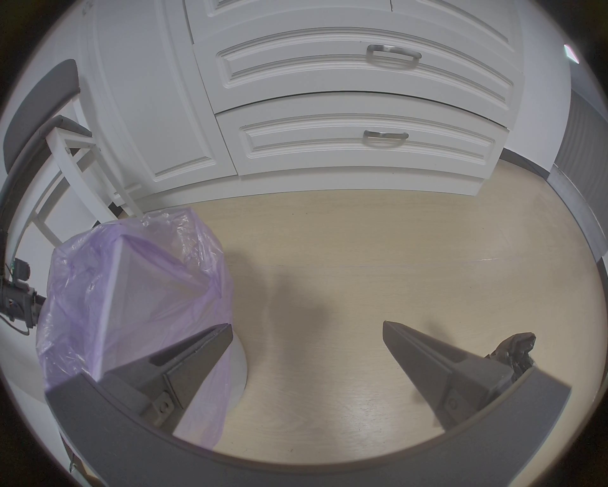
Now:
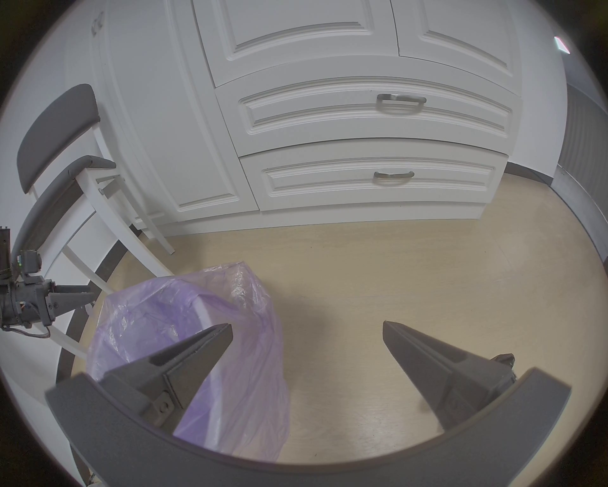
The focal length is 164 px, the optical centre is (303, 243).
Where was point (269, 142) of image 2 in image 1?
[247, 95]
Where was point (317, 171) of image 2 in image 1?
[300, 127]
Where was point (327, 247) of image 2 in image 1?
[311, 214]
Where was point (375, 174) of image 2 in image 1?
[365, 133]
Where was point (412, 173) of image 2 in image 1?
[406, 134]
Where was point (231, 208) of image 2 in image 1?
[207, 173]
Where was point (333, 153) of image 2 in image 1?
[319, 108]
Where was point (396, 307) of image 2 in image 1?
[387, 279]
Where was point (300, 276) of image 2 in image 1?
[279, 244]
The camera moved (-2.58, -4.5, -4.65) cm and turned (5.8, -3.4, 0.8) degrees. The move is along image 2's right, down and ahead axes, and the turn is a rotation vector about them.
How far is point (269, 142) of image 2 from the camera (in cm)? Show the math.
Same point in image 1: (247, 95)
Lens distortion: too large to triangulate
Depth ≈ 35.3 cm
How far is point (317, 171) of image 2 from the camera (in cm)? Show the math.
Same point in image 1: (300, 127)
Lens distortion: too large to triangulate
Depth ≈ 40.5 cm
